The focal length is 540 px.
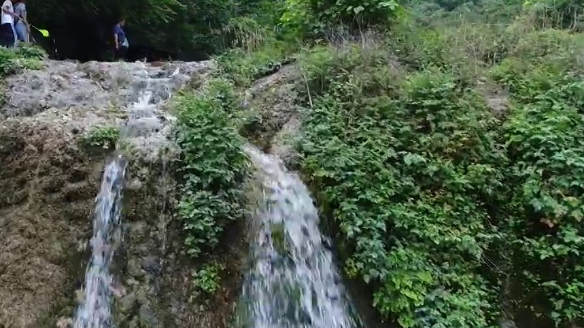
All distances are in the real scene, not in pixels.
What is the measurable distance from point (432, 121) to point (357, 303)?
250 centimetres

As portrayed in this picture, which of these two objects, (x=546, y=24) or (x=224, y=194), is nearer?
(x=224, y=194)

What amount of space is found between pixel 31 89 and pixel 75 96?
631 mm

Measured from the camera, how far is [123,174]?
19.5 ft

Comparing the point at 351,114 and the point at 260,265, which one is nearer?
the point at 260,265

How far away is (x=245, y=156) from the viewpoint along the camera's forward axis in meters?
6.22

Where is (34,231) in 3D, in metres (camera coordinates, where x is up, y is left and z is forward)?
(-0.74, 2.86, 5.77)

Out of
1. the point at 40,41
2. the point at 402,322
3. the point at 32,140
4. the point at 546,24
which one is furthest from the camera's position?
the point at 40,41

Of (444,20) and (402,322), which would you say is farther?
(444,20)

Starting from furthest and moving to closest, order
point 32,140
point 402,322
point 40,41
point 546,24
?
point 40,41, point 546,24, point 32,140, point 402,322

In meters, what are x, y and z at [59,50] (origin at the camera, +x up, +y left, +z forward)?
(3.45, 7.07, 16.16)

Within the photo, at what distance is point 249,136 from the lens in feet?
24.2

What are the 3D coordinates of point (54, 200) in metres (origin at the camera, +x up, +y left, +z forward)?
(-0.41, 2.65, 5.86)

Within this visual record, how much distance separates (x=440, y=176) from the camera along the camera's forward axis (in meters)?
6.31

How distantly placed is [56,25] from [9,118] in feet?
34.7

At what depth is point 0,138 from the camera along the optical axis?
6.36 metres

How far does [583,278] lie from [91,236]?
5067 millimetres

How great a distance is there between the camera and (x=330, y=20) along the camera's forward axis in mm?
9164

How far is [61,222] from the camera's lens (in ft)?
18.9

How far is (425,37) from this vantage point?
865 centimetres

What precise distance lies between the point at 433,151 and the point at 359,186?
1.10 m

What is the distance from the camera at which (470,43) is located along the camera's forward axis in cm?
850

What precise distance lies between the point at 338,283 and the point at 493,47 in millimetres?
4723
